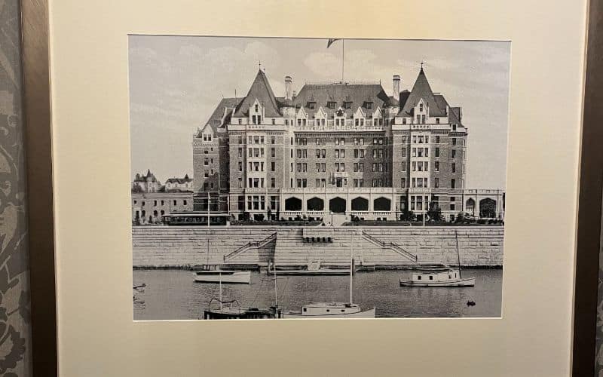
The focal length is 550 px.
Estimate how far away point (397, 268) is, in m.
0.740
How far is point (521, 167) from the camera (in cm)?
73.3
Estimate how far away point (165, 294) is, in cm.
73.1
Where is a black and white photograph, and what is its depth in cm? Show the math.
Pixel: (318, 176)
Edges: (131, 179), (505, 176)
Size in the image = √((505 - 131)² + (179 - 176)²) = 374 px
Real size ≈ 49.0 cm
Depth = focal length · real size / size in the image = 550 · 49.0 / 374 = 72.1 cm
